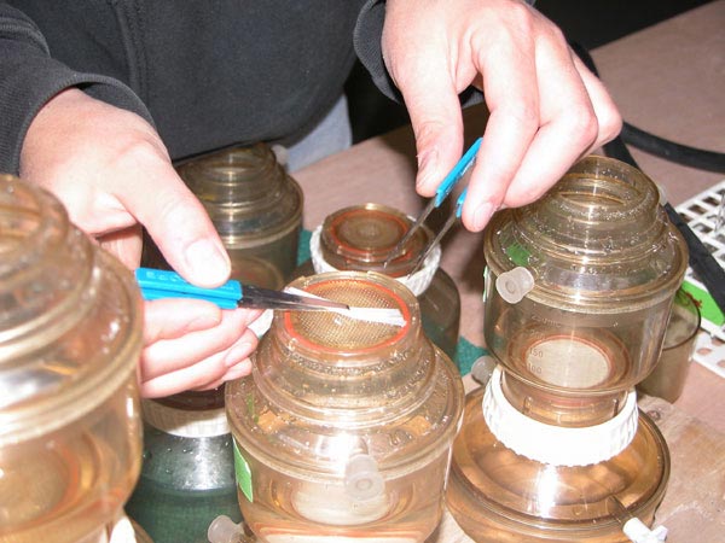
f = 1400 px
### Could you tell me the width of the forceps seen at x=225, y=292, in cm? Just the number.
1

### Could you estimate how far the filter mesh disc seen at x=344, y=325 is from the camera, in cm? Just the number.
55

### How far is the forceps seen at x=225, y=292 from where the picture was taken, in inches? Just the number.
22

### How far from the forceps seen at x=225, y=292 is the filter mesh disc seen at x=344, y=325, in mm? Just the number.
50

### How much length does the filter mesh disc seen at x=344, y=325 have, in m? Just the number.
0.05

